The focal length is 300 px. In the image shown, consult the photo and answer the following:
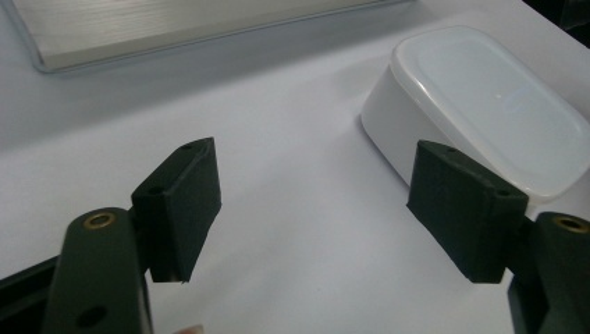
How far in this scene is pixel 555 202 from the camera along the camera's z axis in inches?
10.11

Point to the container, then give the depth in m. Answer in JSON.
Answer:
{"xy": [480, 105], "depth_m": 0.178}

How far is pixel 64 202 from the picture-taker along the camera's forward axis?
0.147 metres

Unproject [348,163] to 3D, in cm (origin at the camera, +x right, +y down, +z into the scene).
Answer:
(3.7, -0.3, 21.1)

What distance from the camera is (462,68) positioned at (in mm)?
193

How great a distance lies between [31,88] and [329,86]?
0.642 feet

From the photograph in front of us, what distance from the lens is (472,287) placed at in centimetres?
18.8

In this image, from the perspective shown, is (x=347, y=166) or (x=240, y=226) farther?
(x=347, y=166)

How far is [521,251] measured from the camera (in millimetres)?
72

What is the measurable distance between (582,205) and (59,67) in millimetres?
416

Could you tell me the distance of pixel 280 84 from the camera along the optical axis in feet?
0.763

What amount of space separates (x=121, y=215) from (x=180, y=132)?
0.121 m

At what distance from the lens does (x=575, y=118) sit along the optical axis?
195mm

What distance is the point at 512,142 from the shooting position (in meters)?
0.167

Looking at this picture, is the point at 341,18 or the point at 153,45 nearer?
the point at 153,45

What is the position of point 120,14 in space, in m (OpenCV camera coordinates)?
(-0.119, -0.104, 0.204)

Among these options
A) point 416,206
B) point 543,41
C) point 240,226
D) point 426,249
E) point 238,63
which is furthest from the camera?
point 543,41

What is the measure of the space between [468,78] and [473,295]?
13.5 centimetres
